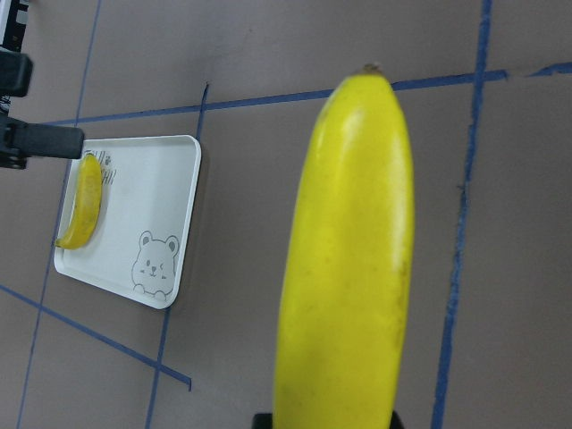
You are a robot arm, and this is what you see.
deeper object, the spot at pixel (137, 102) vs the spot at pixel (427, 365): spot at pixel (137, 102)
deeper object, the spot at pixel (36, 330) vs the spot at pixel (147, 135): spot at pixel (36, 330)
deeper object, the spot at pixel (494, 389) vs the spot at pixel (109, 356): spot at pixel (109, 356)
